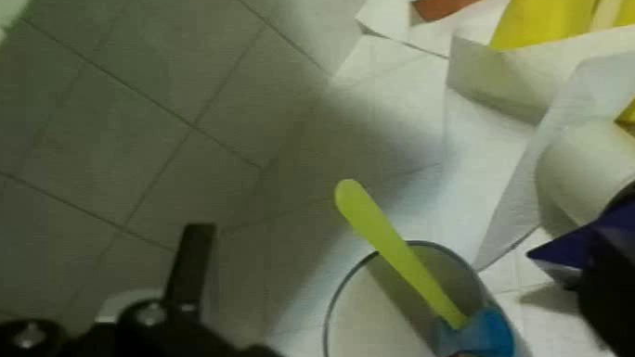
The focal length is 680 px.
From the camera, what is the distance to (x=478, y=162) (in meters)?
0.488

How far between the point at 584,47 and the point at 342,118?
0.231 metres

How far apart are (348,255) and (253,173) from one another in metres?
0.145

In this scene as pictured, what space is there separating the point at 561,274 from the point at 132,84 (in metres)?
0.336

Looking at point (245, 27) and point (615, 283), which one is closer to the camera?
point (615, 283)

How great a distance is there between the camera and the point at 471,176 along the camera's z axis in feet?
1.601

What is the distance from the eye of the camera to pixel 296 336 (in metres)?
0.527

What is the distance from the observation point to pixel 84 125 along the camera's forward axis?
51.7cm

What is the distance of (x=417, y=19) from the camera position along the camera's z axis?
0.586m

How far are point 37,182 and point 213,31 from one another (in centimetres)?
18.4

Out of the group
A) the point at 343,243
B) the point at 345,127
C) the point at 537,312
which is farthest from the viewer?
the point at 345,127

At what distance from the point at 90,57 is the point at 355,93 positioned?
22.8cm

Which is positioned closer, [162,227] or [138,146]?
[138,146]

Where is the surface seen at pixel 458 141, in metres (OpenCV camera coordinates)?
(0.102, -0.027, 0.508)

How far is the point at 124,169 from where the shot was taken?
0.553 metres

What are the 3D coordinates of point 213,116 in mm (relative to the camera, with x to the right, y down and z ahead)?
(-90, -53, 578)

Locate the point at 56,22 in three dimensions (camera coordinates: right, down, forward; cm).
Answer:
(-18.7, -11.1, 47.3)

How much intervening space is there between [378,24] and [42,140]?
30.2 cm

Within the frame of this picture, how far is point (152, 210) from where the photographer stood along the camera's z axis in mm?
585

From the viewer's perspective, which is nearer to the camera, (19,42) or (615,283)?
(615,283)

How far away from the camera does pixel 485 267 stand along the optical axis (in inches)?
17.72

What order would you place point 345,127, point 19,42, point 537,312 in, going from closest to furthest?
point 537,312, point 19,42, point 345,127

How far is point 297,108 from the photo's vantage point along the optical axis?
2.051ft
